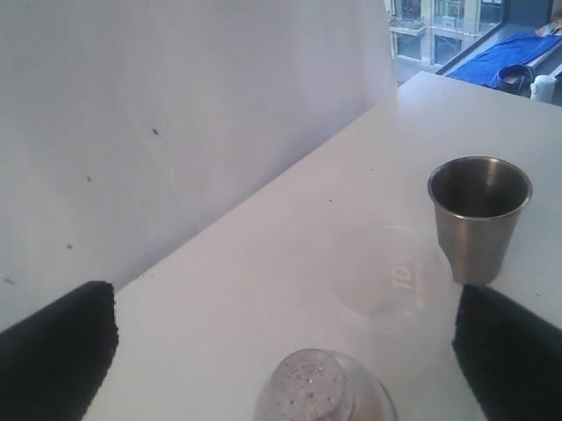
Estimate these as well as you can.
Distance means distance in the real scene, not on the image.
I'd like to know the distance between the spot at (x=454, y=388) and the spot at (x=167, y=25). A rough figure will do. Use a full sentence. The distance separating the spot at (x=454, y=388) and the spot at (x=167, y=25) is roughly 48 cm.
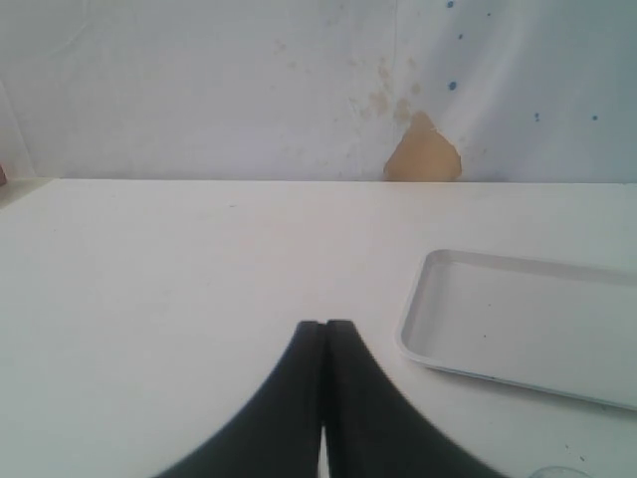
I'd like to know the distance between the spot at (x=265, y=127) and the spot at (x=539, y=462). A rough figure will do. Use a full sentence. The distance separating the spot at (x=265, y=127) and the spot at (x=539, y=462) is roughly 54 cm.
